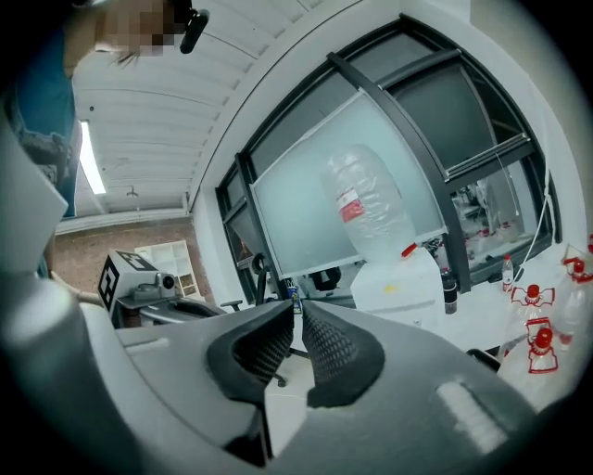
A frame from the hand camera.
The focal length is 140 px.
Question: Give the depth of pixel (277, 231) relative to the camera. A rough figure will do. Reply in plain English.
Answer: The range from the camera to pixel (277, 231) is 157 cm.

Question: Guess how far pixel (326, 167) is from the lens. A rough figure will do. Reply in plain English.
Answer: Along the camera's viewing axis, pixel (326, 167) is 51 cm out.

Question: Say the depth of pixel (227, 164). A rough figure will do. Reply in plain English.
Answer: In this image, the depth of pixel (227, 164) is roughly 192 cm.

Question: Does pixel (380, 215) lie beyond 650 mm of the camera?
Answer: no

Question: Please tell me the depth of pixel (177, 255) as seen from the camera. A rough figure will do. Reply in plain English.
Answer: Pixel (177, 255) has a depth from the camera of 222 cm.

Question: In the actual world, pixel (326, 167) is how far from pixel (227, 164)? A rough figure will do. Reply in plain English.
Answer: Measured in 3D, the distance from pixel (326, 167) to pixel (227, 164) is 202 cm.

